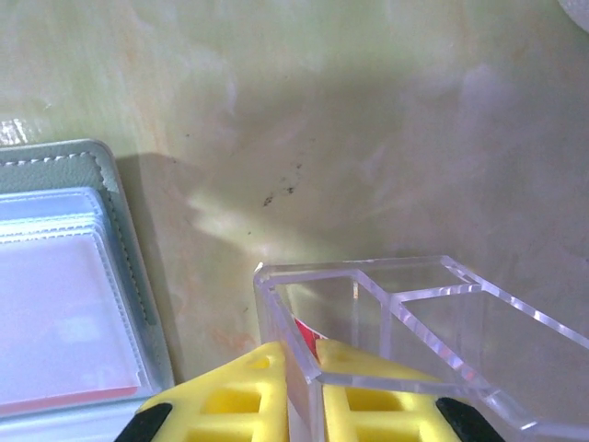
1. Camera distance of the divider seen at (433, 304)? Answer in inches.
It's about 4.8 in away.
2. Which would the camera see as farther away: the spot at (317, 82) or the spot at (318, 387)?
The spot at (317, 82) is further.
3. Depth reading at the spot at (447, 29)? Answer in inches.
It's 3.8 in away.
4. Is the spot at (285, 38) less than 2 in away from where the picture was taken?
no
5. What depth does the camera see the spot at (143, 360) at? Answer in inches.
About 4.2 in from the camera.
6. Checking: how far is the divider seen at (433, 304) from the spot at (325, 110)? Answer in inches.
Around 2.9 in.
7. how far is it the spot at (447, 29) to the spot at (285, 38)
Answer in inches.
Estimated: 1.7 in.
